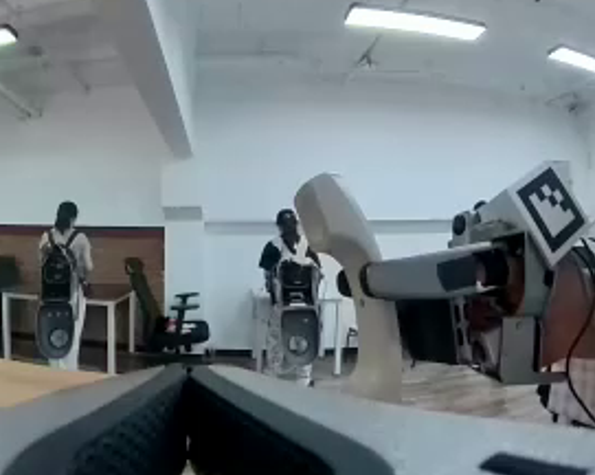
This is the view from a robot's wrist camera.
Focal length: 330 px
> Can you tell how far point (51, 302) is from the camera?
~211.0 centimetres.
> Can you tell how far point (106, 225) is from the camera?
~321.4 centimetres.
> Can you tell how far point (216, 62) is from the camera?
~321.0 centimetres.
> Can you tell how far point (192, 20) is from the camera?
~258.3 centimetres.
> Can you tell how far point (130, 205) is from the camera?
~328.7 centimetres.
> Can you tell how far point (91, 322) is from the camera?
~314.6 centimetres.
